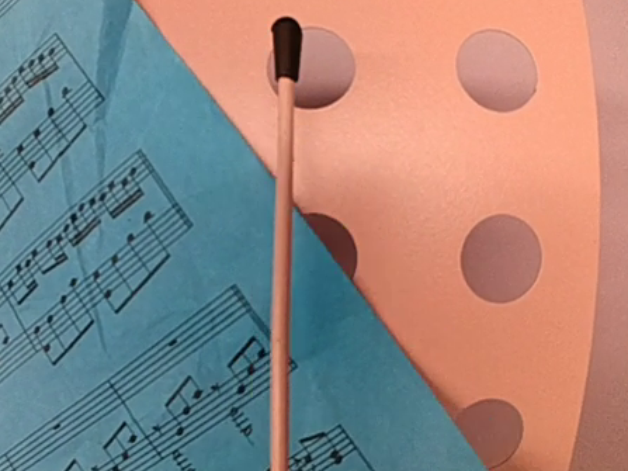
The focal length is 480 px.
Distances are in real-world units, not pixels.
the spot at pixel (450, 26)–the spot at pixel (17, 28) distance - 11.2 centimeters.
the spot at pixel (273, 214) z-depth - 10.1 centimeters.
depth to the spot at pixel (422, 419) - 9.7 centimeters.
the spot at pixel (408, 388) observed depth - 9.8 centimeters.
